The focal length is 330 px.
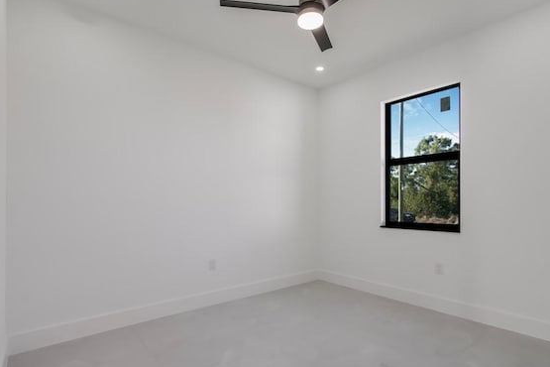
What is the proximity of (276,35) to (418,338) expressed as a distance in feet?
9.66

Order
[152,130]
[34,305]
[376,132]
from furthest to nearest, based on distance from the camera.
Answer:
[376,132] → [152,130] → [34,305]

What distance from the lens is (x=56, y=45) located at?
269 cm

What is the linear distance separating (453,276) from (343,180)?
1.69 meters

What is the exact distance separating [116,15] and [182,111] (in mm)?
976

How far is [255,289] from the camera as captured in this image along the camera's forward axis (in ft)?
12.6

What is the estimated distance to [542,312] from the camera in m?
2.60

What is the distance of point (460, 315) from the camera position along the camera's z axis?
3.06 m

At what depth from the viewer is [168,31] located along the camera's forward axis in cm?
318

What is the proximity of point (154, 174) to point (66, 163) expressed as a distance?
71 cm

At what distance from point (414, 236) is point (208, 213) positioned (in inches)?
87.5

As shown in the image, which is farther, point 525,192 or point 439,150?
point 439,150

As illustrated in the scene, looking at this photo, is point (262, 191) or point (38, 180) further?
point (262, 191)

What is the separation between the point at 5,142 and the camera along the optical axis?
2412 mm

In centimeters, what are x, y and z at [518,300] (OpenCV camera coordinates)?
(205, 98, 273)

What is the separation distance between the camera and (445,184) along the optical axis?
3391 mm

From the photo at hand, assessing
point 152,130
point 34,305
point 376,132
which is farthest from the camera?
point 376,132

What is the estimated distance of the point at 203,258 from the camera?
11.4ft

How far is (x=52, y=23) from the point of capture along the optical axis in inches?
105

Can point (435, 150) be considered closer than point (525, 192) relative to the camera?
No

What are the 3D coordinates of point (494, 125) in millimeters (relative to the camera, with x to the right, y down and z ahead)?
(1961, -518, 2917)

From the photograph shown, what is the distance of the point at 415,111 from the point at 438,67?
1.77ft

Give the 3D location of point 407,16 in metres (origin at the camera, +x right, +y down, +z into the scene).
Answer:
(1.15, -1.44, 2.84)
